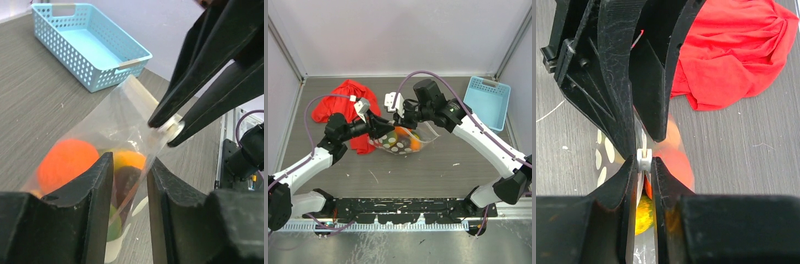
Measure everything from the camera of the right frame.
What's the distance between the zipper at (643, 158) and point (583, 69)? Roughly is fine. A string stretched from the zipper at (643, 158) to point (583, 69) would measure 0.07 m.
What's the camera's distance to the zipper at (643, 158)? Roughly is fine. From the viewpoint of this photo, the zipper at (643, 158) is 0.13 m away.
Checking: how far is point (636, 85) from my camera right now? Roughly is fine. Point (636, 85) sits 0.18 m from the camera.
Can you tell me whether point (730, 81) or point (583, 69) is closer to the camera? Measured from the camera, the closer of point (730, 81) and point (583, 69) is point (583, 69).
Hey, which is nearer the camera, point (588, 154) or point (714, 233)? Out of point (588, 154) and point (714, 233), closest to the camera is point (714, 233).
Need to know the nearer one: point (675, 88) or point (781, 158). When point (675, 88) and point (781, 158) are compared by distance to the camera, the closer is point (675, 88).
